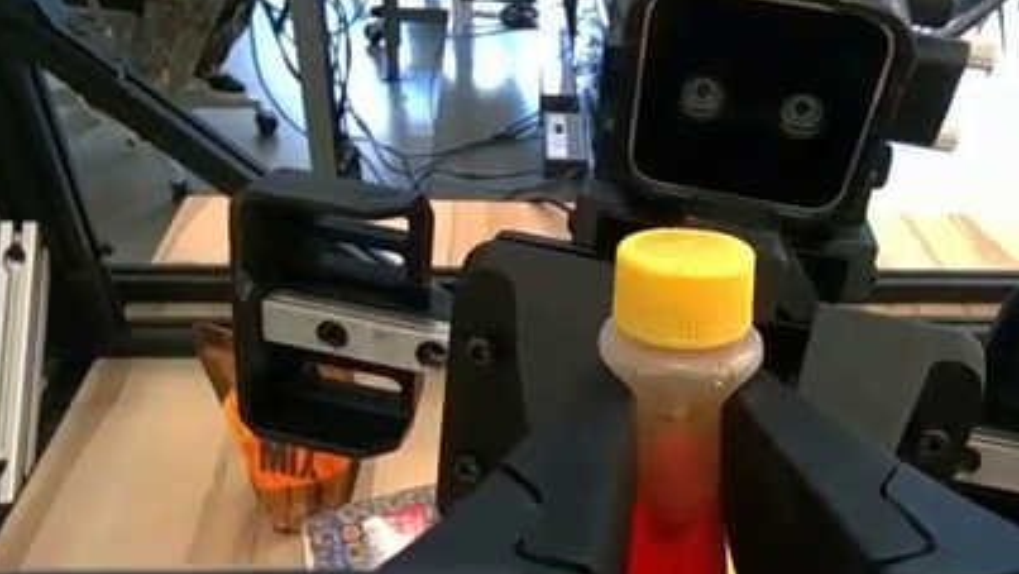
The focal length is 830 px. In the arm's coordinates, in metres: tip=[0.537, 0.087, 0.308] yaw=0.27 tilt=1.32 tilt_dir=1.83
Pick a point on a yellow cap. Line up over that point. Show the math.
Yellow cap: pixel (681, 292)
Spot straight below the gripper: (693, 406)
Offset right in the picture ≈ -0.004 m
Offset up in the picture ≈ -0.006 m (as if seen from straight overhead; perspective puts the point's pixel above the landing spot)
Picture right, in the arm's axes = (cos(yaw), sin(yaw)) = (cos(0.27), sin(0.27)) = (0.964, 0.267)
Picture up, in the arm's axes = (-sin(yaw), cos(yaw)) = (-0.267, 0.964)
Move = offset right × picture right + offset up × picture up = -0.004 × (0.964, 0.267) + (-0.006) × (-0.267, 0.964) = (-0.002, -0.007) m
New position = tip + move = (0.537, 0.087) + (-0.002, -0.007) = (0.535, 0.080) m
Length of the move = √((-0.002)² + (-0.007)²) = 0.007 m
Lined up to begin with (within 0.02 m)? 0.007 < 0.02, so yes
